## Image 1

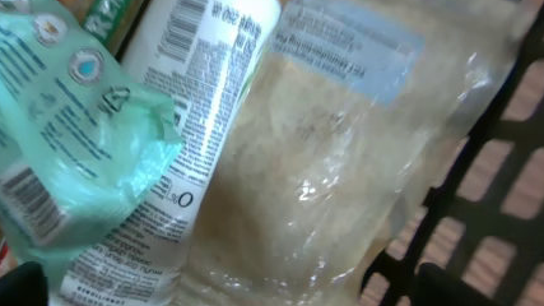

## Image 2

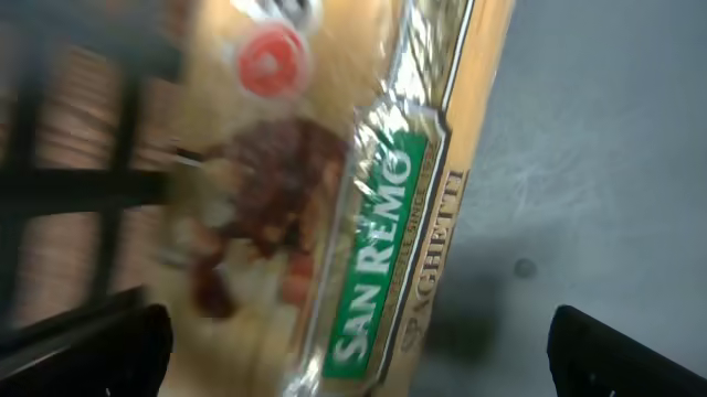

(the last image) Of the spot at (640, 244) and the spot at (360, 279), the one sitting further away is the spot at (640, 244).
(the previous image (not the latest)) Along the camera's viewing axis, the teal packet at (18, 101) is 132 mm out.
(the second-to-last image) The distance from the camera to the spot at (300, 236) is 185 mm.
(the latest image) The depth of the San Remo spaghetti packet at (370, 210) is 95 mm.
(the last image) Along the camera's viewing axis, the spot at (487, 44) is 100 mm out.
